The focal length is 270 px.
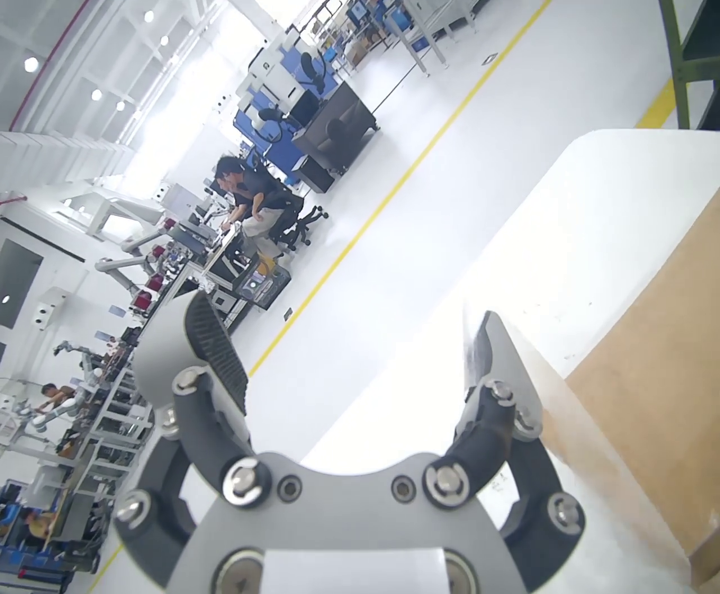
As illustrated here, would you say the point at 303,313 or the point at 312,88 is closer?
the point at 303,313

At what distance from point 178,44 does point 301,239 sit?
5746 millimetres

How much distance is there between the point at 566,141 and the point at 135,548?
6.017 feet

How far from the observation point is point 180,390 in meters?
0.079

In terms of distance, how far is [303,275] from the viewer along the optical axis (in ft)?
9.028

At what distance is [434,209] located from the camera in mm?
1743

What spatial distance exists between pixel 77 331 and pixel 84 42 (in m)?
4.692

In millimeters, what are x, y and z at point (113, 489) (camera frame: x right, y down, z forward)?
(-3517, 2809, 3668)

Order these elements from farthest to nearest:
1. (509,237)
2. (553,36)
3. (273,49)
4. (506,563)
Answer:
(273,49) > (553,36) > (509,237) > (506,563)

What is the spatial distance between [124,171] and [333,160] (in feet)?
17.368

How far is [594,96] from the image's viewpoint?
1.237 meters

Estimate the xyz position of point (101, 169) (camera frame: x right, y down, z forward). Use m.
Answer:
(-5.280, -2.778, 5.325)

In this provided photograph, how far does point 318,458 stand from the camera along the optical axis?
576 mm

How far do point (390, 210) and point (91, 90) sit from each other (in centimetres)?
611.5

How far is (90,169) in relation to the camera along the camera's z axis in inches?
200.05

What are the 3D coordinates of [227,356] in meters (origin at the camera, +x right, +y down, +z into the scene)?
(-0.048, 0.022, 0.105)

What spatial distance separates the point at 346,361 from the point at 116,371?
14.471 feet

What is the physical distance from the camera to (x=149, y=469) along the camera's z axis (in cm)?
7.1

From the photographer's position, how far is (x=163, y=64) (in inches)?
202.39

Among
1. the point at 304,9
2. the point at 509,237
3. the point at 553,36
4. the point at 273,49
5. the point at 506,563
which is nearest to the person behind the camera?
the point at 506,563

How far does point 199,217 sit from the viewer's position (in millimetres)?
5047

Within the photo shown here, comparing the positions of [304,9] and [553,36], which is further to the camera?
[304,9]

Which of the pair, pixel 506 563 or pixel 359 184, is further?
pixel 359 184
